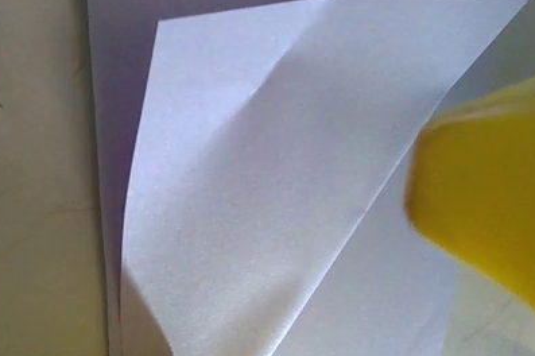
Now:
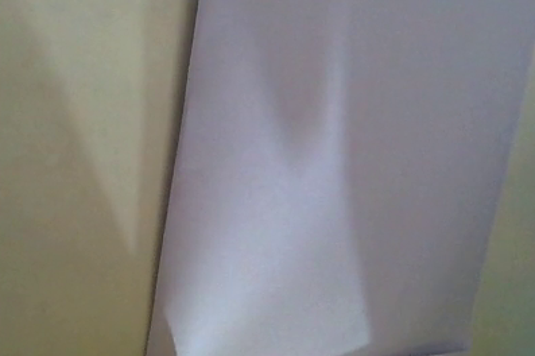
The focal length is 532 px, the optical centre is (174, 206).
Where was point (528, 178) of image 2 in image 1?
out of view
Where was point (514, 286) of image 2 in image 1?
out of view
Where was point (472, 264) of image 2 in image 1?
out of view
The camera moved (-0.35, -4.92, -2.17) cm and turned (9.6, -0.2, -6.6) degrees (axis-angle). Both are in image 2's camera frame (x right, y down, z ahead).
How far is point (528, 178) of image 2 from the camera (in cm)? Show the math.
In image 1: out of view, so can't triangulate
Depth by eye ≈ 14.2 cm
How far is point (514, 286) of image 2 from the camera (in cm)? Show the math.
In image 1: out of view, so can't triangulate
Depth by eye ≈ 15.0 cm
